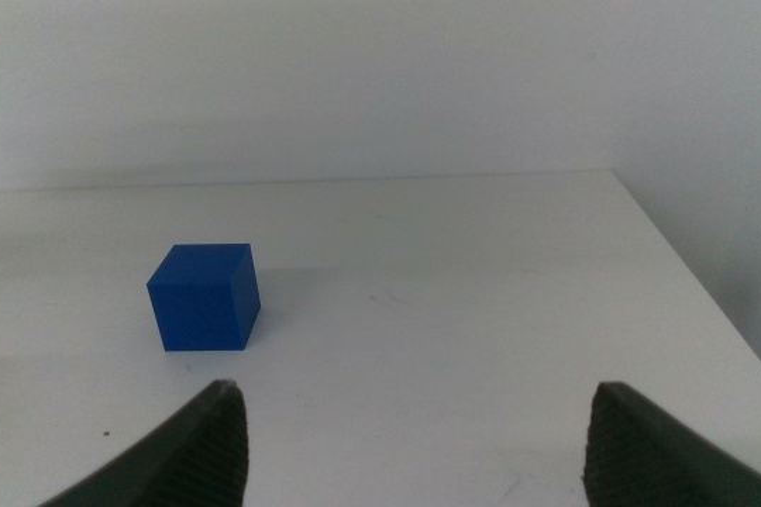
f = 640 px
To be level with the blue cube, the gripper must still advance 255mm.
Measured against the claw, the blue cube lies left.
